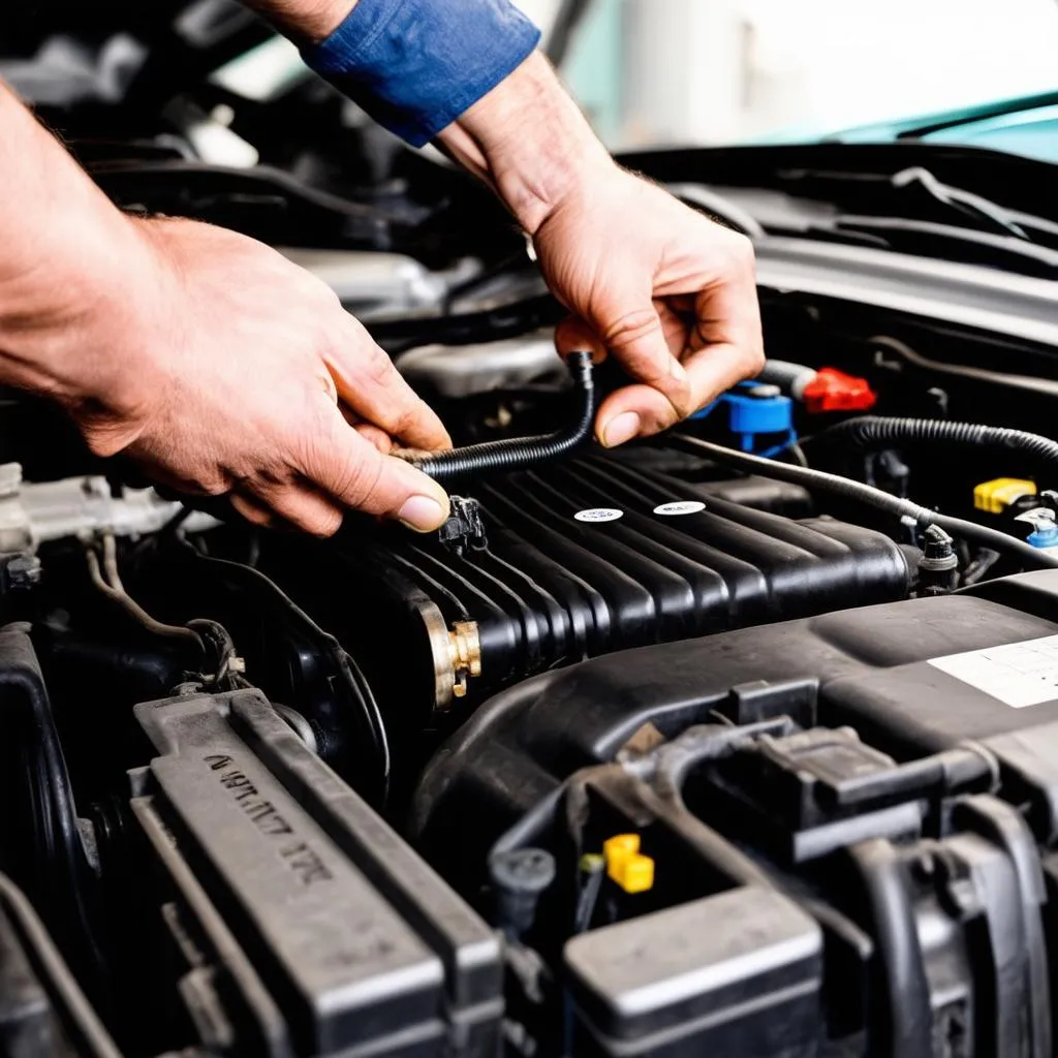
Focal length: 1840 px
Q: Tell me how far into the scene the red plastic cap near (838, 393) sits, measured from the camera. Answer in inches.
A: 50.6
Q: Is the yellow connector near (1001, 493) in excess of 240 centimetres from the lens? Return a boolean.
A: false
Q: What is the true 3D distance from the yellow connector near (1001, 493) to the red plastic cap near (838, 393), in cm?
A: 17.6
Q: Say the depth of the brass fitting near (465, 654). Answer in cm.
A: 96.7
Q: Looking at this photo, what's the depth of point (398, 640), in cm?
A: 99.7
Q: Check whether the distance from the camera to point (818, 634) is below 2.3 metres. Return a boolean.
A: true
